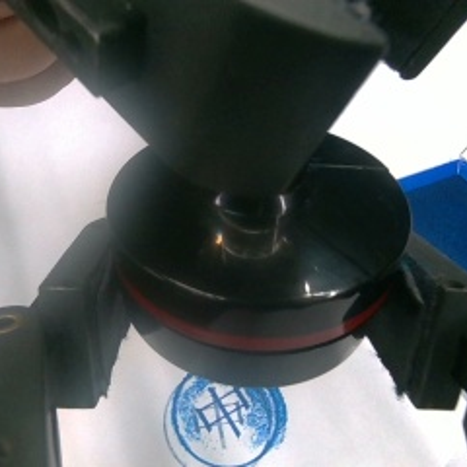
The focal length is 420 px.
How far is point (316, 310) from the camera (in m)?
0.071
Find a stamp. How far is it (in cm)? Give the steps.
Location: (226, 421)
Endpoints: (164, 416), (283, 434)
Size in pixels = sqrt((283 - 164)^2 + (434 - 416)^2) = 120 px
Real size: about 4.4 cm
Distance = focal length * real size / size in pixels = 420 * 4.4 / 120 = 15.4 cm
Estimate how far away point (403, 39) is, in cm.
6.6
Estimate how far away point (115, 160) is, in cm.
25.2
